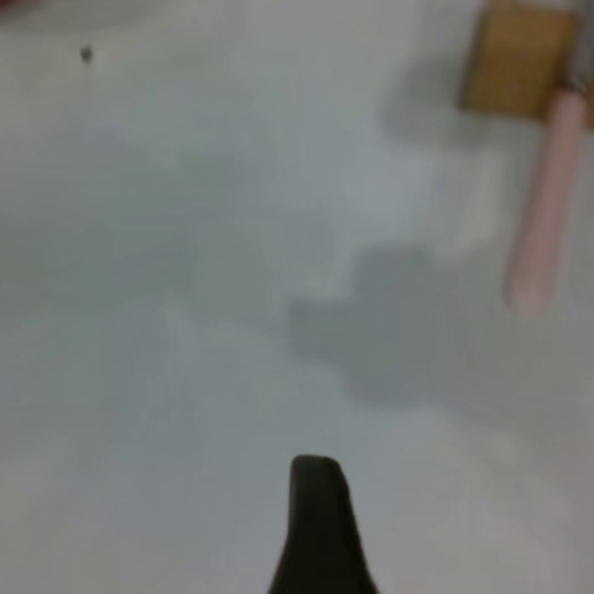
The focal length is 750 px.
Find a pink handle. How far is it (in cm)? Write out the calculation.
Pixel: (535, 265)
Opposite edges: (525, 313), (567, 91)
Span in the image = √((567 − 525)² + (313 − 91)²) = 226 px
Actual span ≈ 6.7 cm
Depth = focal length × actual span ÷ span in the image = 750 × 6.7 ÷ 226 = 22.2 cm
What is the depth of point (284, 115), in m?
0.27
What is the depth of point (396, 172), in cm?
26.6
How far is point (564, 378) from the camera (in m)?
0.26
